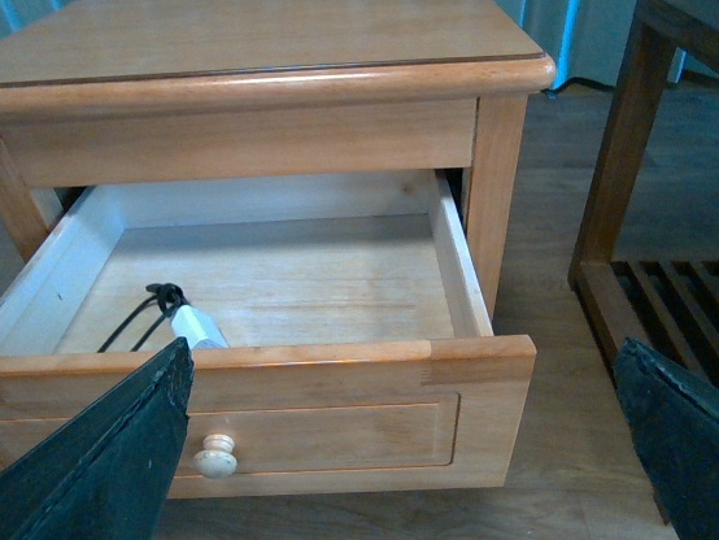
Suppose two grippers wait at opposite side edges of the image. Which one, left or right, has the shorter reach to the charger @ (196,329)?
Left
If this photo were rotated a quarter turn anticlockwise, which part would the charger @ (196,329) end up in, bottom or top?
Bottom
